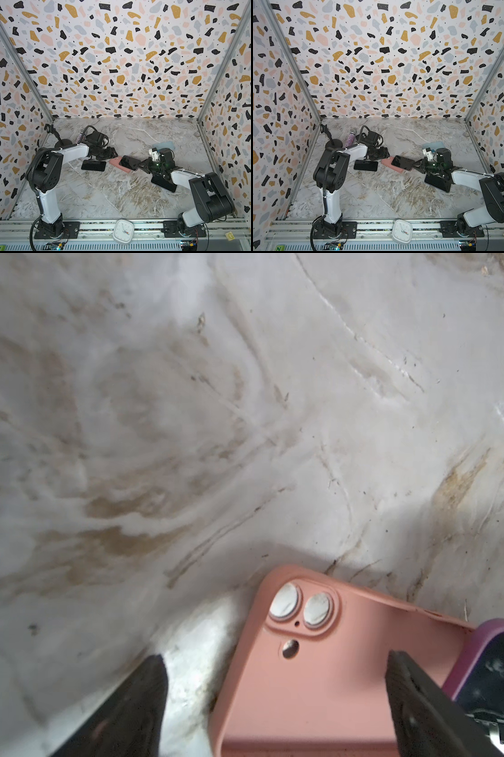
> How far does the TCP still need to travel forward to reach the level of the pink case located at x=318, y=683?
0.025 m
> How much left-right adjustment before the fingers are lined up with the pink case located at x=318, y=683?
right: 0.019 m
